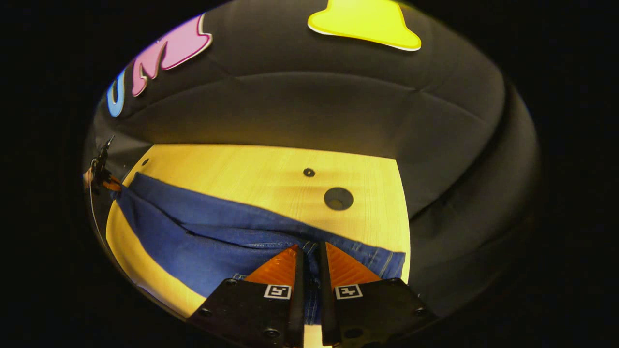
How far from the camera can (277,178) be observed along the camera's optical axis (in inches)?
12.10

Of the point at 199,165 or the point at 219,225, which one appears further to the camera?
the point at 199,165

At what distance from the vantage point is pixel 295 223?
0.766ft

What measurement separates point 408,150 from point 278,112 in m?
0.276

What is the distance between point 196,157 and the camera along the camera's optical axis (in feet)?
1.213

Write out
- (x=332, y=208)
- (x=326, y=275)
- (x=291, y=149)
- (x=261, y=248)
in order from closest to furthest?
(x=326, y=275), (x=261, y=248), (x=332, y=208), (x=291, y=149)

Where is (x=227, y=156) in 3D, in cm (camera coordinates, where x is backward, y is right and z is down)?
(-36.1, -21.8, -6.4)

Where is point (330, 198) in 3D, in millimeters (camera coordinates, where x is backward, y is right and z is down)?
(-271, 36, 42)

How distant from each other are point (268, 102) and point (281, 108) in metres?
0.028

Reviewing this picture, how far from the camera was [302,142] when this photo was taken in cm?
32.8

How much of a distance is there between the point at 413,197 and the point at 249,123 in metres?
0.498

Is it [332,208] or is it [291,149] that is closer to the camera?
[332,208]

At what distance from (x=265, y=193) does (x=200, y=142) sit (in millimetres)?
315

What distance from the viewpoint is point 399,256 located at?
0.598 ft

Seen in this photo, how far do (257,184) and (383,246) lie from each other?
10.47 inches

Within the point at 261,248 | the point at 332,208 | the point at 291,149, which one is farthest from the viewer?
the point at 291,149

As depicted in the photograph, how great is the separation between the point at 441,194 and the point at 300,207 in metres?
0.432

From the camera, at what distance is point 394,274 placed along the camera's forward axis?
160mm

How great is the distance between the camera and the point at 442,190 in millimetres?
333

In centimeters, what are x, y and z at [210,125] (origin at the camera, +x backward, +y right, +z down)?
(-30.3, -24.7, -14.6)

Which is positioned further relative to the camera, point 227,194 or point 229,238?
point 227,194

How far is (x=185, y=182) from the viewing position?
31.0cm

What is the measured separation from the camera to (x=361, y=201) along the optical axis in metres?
0.262
